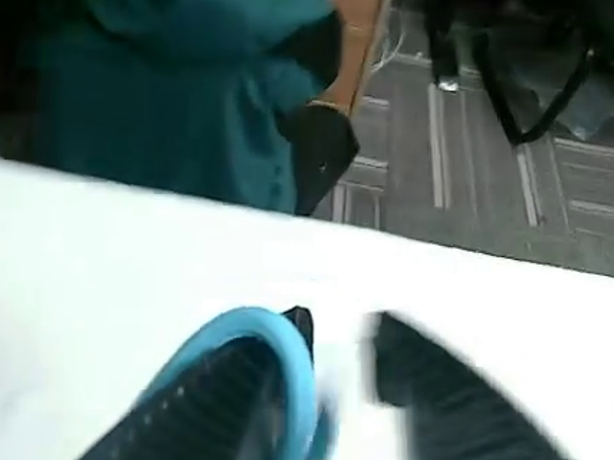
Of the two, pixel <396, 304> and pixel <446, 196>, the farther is pixel <446, 196>.
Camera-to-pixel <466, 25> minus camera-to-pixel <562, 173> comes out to 0.37 metres.
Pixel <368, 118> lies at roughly 1.81 metres from the camera.
